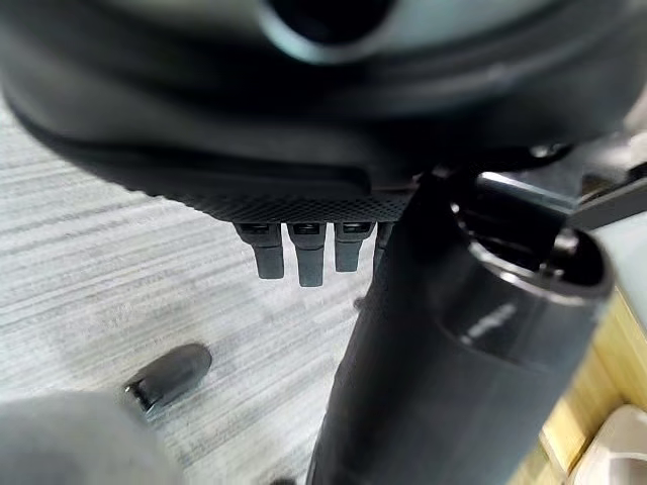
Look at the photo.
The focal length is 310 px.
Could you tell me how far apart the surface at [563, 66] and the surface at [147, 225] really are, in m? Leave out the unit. 0.61
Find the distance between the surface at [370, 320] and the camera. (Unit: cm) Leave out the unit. 8
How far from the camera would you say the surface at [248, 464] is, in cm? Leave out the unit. 54
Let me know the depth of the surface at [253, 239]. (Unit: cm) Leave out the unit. 13
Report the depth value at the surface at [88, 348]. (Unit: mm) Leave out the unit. 483
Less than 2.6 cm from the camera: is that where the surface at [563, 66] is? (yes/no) No
